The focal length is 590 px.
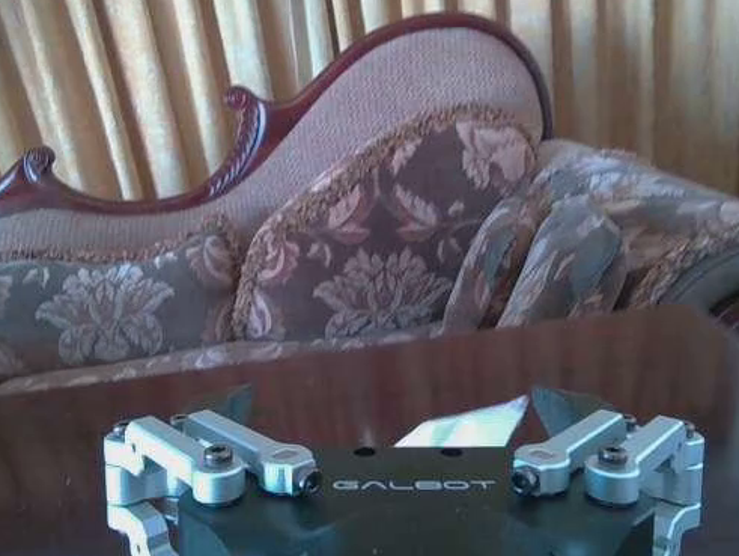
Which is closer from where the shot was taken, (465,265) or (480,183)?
(465,265)

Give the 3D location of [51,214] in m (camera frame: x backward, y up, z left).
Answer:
(-1.561, 0.170, 0.852)

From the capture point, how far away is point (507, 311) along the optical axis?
0.97 m

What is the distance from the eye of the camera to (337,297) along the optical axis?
4.382 ft

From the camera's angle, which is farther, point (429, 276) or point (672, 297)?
point (429, 276)

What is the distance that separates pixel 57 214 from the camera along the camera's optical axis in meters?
1.56

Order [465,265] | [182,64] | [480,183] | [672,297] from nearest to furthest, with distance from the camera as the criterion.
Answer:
[672,297]
[465,265]
[480,183]
[182,64]

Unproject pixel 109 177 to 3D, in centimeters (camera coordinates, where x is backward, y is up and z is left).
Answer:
(-210.3, 36.5, 94.0)

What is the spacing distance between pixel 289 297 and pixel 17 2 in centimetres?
146.6

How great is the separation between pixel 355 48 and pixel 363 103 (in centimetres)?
15.4

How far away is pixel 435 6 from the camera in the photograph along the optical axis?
1.97 metres

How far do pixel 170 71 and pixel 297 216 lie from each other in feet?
3.21

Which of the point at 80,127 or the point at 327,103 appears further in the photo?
the point at 80,127

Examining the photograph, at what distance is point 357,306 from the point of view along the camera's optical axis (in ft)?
4.39

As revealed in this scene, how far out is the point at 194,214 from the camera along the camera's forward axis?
156.0 cm

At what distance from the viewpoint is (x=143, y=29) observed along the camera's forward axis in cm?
192.0

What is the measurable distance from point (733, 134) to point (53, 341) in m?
2.32

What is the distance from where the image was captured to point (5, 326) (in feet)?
4.45

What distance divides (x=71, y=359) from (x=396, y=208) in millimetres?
842

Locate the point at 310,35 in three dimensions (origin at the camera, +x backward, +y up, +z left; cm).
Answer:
(-195.8, 81.9, 19.8)

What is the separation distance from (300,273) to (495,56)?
74.4 centimetres

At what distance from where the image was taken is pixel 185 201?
1.60 m

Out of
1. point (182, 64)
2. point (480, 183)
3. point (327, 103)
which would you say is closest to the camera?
point (480, 183)
